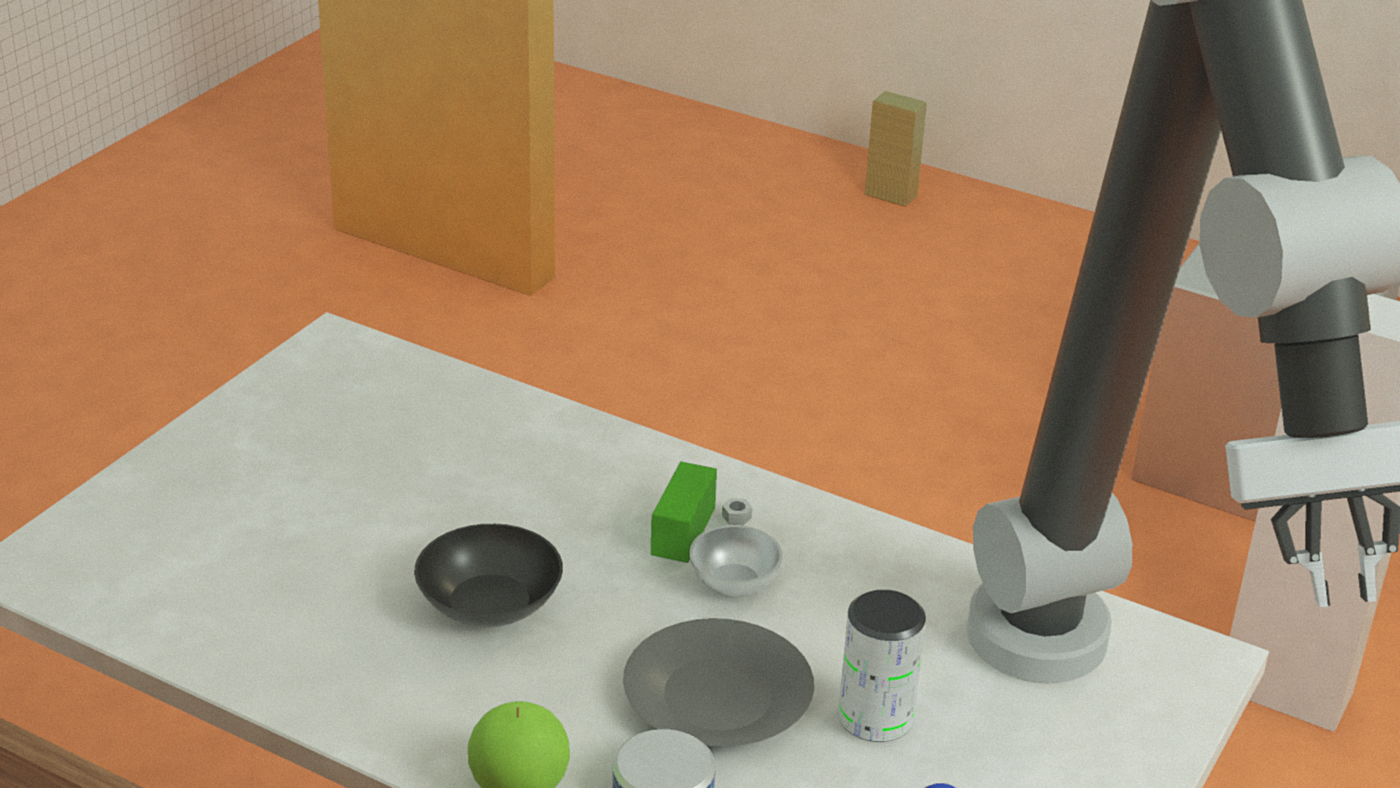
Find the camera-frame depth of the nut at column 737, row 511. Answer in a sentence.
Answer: The camera is 7 feet from the nut at column 737, row 511.
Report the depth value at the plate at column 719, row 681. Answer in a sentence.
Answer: It's about 6 feet away.
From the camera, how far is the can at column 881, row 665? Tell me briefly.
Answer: Close to 6 feet.
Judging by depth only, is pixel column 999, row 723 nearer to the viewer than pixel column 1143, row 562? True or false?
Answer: true
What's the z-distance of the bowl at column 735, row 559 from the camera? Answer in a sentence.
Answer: It's roughly 7 feet from the lens.
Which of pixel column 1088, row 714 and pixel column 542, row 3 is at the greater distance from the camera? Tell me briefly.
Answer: Pixel column 542, row 3, I'd say.
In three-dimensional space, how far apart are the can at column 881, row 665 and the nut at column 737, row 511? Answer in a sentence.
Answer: I'd say 1 foot.
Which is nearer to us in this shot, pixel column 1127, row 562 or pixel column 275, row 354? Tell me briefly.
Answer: Should be pixel column 1127, row 562.
